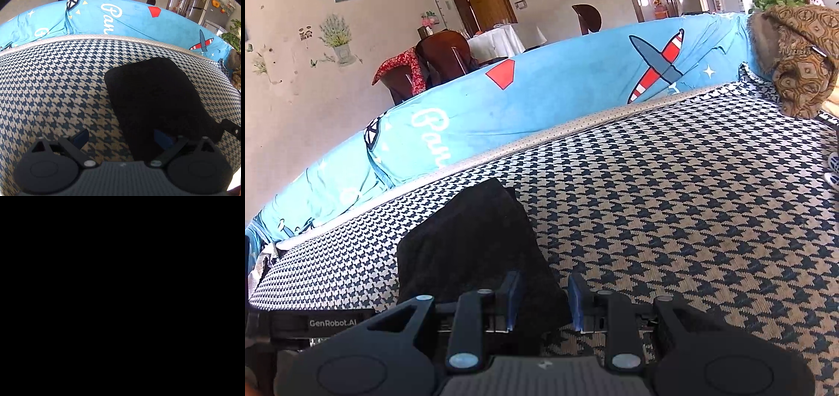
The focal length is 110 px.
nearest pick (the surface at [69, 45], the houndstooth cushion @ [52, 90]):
houndstooth cushion @ [52, 90]
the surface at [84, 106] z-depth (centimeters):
20.0
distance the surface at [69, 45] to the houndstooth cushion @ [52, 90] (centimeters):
19.5
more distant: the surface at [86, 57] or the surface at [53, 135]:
surface at [86, 57]
